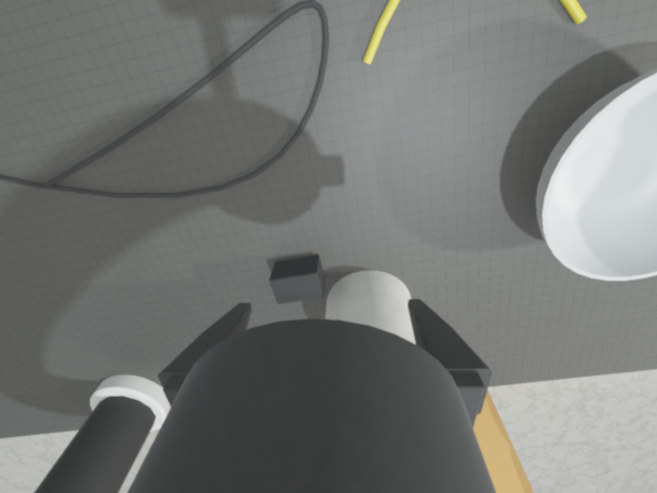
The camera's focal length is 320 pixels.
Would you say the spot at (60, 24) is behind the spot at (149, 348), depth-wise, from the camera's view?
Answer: No
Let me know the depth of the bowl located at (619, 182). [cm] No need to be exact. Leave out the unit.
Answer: 24
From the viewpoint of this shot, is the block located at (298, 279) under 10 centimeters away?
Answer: No
